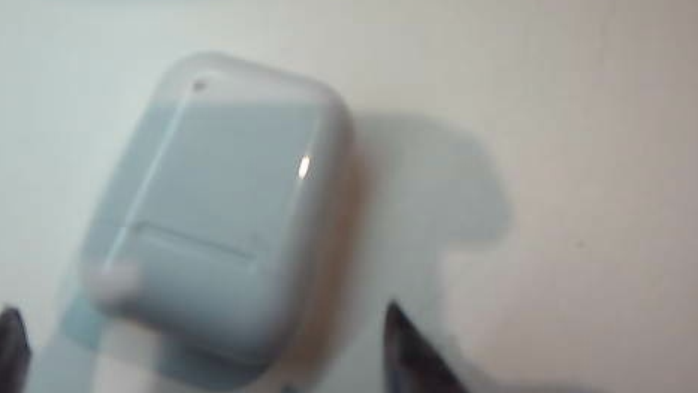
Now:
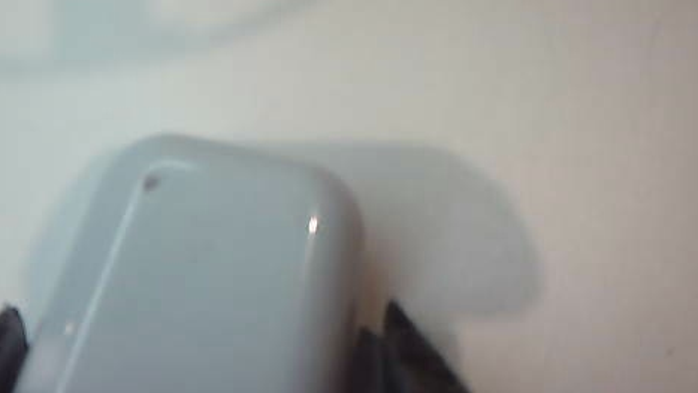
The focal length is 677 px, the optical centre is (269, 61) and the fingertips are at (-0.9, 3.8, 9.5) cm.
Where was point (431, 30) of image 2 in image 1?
out of view
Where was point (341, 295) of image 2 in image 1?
[334, 174]
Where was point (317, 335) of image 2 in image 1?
[315, 204]
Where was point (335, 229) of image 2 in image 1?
[333, 128]
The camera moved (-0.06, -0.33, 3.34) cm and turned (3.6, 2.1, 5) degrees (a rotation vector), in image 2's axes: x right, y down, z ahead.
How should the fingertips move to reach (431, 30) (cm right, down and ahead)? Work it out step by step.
Same point in image 1: out of view, so can't triangulate
Depth by eye ≈ 13.8 cm
Right of the camera = (x − centre x) × depth ÷ focal length = (431 − 269) × 13.8 ÷ 677 = 3.3 cm
Down from the camera = (y − centre y) × depth ÷ focal length = (30 − 61) × 13.8 ÷ 677 = -0.6 cm
From the fingertips = (right, down, depth) − fingertips = (3.3, -0.6, 13.8) − (-0.9, 3.8, 9.5) = (4.2, -4.4, 4.3) cm
If I closed now, would that point be between the fingertips? no
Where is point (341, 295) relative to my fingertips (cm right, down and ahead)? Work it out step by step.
Same point in image 1: (334, 174)
Lens distortion: small
Without the rotation = (334, 174) rotated by (-3.6, -2.1, -5) degrees = (321, 213)
Disparity in y = 213 − 295 = -82 px
Pixels from centre = 213 − 61 = 152 px
Depth = (focal length × move down − pixels from centre × move ahead) ÷ disparity = (677 × (-0.33) − 152 × 3.34) ÷ (-82) = (-223.41 − 507.68) ÷ (-82) = -731.09 ÷ (-82) = 8.9 cm
Right of the camera = (x − centre x) × depth ÷ focal length = (341 − 269) × 8.9 ÷ 677 = 0.9 cm
Down from the camera = (y − centre y) × depth ÷ focal length = (295 − 61) × 8.9 ÷ 677 = 3.1 cm
From the fingertips = (right, down, depth) − fingertips = (0.9, 3.1, 8.9) − (-0.9, 3.8, 9.5) = (1.8, -0.7, -0.6) cm
If I closed now, would that point be between the fingertips? yes
